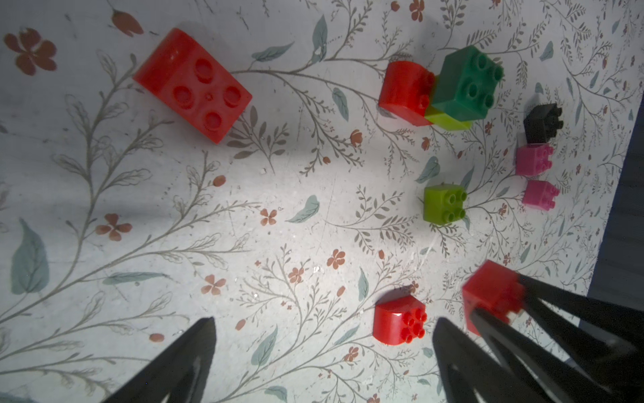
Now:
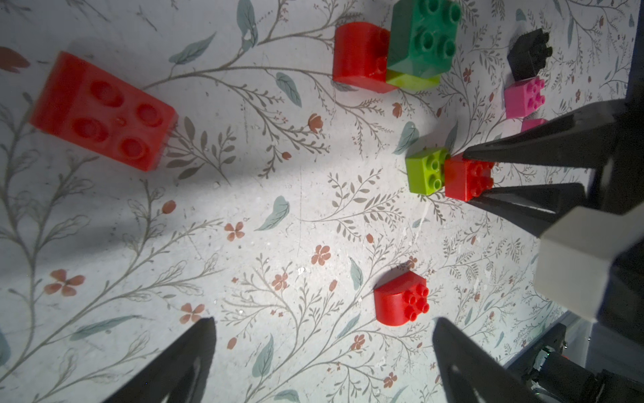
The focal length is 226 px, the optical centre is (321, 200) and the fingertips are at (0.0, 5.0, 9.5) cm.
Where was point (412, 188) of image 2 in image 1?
[426, 216]
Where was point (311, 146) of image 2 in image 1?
[348, 157]
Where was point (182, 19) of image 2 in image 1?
[270, 25]
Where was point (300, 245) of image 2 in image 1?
[320, 245]
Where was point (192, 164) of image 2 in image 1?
[247, 147]
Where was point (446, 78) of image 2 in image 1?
[471, 126]
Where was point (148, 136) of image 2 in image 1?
[226, 114]
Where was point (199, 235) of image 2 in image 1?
[237, 213]
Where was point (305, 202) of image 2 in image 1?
[333, 206]
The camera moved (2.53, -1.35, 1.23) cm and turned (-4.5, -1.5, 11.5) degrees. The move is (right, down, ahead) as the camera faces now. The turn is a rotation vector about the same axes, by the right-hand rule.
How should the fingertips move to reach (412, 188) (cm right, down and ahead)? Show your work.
Same point in image 1: (426, 216)
Lens distortion: small
Without the rotation = (426, 216) rotated by (4.5, 1.5, -11.5) degrees = (433, 176)
Shift in x = 433 − 412 = 21 px
Pixels from centre = 433 − 321 = 112 px
Depth = (focal length × move right − pixels from centre × move ahead) ÷ shift = (226 × 2.53 − 112 × 1.23) ÷ 21 = (571.78 − 137.76) ÷ 21 = 434.02 ÷ 21 = 20.7 cm
Right of the camera = (x − centre x) × depth ÷ focal length = (412 − 321) × 20.7 ÷ 226 = 8.3 cm
Down from the camera = (y − centre y) × depth ÷ focal length = (188 − 200) × 20.7 ÷ 226 = -1.1 cm
From the fingertips = (right, down, depth) − fingertips = (8.3, -1.1, 20.7) − (0.0, 5.0, 9.5) = (8.3, -6.1, 11.2) cm
Is that point where the fingertips would close? no
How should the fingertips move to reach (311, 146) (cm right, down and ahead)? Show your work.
Same point in image 1: (348, 157)
Lens distortion: small
Without the rotation = (348, 157) rotated by (4.5, 1.5, -11.5) degrees = (343, 133)
Shift in x = 343 − 311 = 32 px
Pixels from centre = 343 − 321 = 22 px
Depth = (focal length × move right − pixels from centre × move ahead) ÷ shift = (226 × 2.53 − 22 × 1.23) ÷ 32 = (571.78 − 27.06) ÷ 32 = 544.72 ÷ 32 = 17.0 cm
Right of the camera ≈ -0.7 cm
Down from the camera ≈ -3.8 cm
From the fingertips = (right, down, depth) − fingertips = (-0.7, -3.8, 17.0) − (0.0, 5.0, 9.5) = (-0.7, -8.8, 7.5) cm
Is that point where the fingertips would close? no
